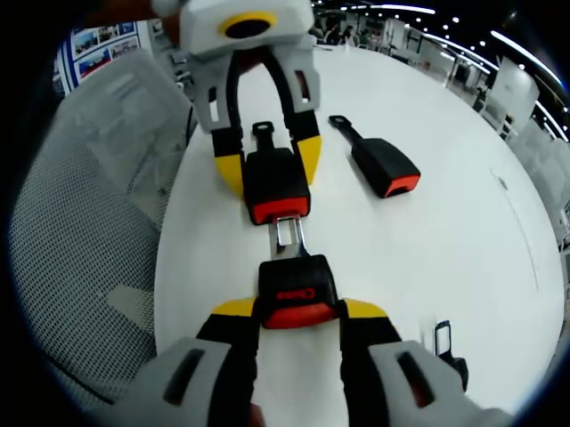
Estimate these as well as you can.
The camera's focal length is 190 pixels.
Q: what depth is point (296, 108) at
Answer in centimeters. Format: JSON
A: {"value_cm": 13}
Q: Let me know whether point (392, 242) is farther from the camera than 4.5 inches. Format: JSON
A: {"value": true}
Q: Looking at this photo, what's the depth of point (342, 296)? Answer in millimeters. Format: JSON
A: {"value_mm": 128}
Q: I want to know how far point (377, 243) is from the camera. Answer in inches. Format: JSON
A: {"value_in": 6}
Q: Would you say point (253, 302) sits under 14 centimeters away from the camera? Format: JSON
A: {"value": true}
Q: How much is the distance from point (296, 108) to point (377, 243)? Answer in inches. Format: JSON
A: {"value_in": 5}
